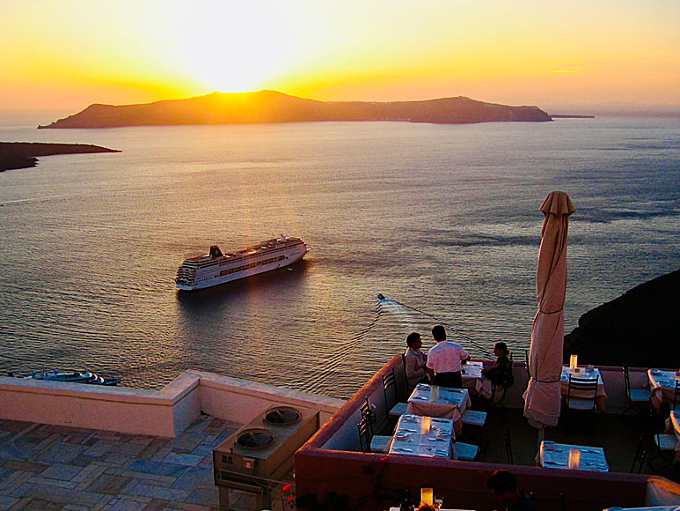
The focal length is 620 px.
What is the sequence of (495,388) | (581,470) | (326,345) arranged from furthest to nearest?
(326,345) > (495,388) > (581,470)

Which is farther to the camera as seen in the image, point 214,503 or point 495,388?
point 495,388

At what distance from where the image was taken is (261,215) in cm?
6933

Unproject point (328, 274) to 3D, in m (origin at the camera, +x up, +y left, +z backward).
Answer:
(-1.38, 0.83, -45.47)

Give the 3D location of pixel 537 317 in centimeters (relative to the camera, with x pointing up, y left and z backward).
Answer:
(-66, -209, -661)

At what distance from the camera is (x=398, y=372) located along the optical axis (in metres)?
7.65

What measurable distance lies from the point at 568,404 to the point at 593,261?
41.9m

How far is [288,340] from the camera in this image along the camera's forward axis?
32424mm

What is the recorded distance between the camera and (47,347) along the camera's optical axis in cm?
3118

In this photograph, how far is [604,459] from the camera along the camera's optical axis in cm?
544

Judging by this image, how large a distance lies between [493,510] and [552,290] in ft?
8.24

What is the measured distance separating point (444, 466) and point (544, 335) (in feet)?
7.32

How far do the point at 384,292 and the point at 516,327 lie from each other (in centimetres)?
924

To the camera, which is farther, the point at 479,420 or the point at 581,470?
the point at 479,420

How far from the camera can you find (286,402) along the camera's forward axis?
7.39 meters

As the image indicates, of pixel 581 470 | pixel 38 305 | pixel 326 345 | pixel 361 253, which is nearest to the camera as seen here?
pixel 581 470

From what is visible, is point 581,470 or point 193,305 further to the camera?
point 193,305

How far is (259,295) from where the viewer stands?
4279 centimetres

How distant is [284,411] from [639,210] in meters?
68.4

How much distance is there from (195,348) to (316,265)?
1748cm

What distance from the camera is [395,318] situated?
34484mm

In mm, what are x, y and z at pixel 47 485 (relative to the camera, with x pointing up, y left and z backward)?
(-2353, 2987, -6364)

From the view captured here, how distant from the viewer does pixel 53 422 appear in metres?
7.74
